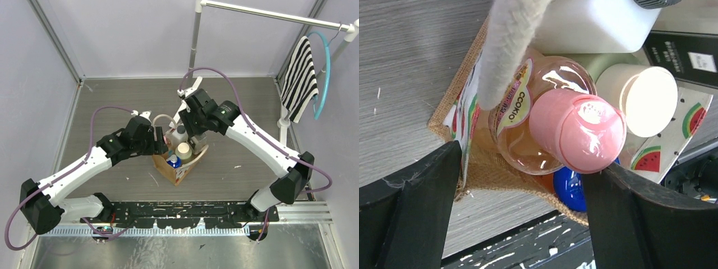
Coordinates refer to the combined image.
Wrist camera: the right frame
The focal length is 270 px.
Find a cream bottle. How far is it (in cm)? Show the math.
Position in the image: (643, 99)
Opposite edges: (617, 63), (667, 124)
Span in pixels = √((667 - 617)² + (124 - 63)²) = 79 px
True span ≈ 5.4 cm
Distance = focal length × true span / span in pixels = 270 × 5.4 / 79 = 18.5 cm
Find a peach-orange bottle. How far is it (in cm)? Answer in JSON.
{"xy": [523, 110], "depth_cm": 13.0}
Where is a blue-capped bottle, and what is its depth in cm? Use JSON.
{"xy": [568, 188], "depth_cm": 18.7}
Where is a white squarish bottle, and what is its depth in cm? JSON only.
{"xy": [592, 6], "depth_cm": 13.6}
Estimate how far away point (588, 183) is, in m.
0.129
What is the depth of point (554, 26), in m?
0.167
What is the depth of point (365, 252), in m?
0.063
